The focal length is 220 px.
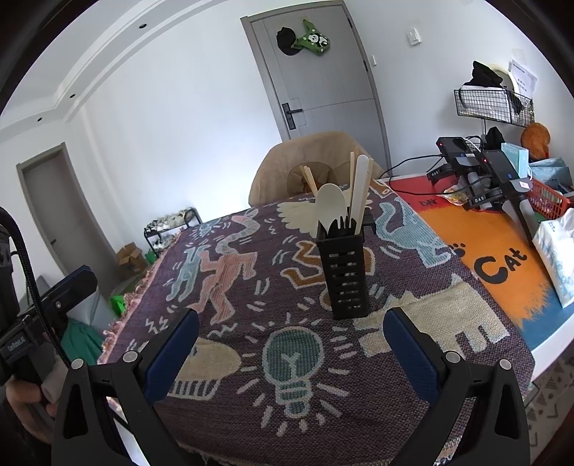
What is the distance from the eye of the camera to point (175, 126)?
1.54 meters

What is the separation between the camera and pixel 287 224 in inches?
21.18

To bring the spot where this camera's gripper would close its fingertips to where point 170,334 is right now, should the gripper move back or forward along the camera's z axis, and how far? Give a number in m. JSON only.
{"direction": "back", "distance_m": 0.049}

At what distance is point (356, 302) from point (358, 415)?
0.435 ft

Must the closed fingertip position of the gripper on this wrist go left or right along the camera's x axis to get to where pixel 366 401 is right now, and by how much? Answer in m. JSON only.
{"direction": "right", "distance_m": 0.074}

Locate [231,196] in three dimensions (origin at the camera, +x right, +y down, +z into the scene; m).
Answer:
(-0.532, -0.453, 1.929)

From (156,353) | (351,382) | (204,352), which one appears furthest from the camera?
(204,352)

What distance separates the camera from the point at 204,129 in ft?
5.18

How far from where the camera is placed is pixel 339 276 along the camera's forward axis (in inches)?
9.14

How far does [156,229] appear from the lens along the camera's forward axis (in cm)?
189.1

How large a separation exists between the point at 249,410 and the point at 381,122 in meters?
1.96

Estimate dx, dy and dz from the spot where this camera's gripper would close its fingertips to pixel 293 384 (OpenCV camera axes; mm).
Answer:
(2, 116, 83)

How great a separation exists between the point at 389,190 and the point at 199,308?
514 mm

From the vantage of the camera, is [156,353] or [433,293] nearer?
[156,353]

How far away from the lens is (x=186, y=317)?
3.72 inches

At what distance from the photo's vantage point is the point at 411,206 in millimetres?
453

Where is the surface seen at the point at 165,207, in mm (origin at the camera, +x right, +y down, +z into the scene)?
(-1277, -400, 1980)

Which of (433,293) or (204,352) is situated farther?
(204,352)

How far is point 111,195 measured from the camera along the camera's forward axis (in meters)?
1.86

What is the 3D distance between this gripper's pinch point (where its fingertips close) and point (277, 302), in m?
0.21

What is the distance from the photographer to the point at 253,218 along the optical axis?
24.72 inches

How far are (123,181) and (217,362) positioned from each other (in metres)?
2.43

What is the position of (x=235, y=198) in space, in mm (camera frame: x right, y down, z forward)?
(-500, -444, 1938)

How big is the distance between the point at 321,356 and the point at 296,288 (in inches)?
5.13

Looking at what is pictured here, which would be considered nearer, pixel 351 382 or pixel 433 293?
pixel 351 382

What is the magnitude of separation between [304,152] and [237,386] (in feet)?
2.68

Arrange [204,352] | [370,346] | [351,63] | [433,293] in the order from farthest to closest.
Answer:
[351,63], [204,352], [433,293], [370,346]
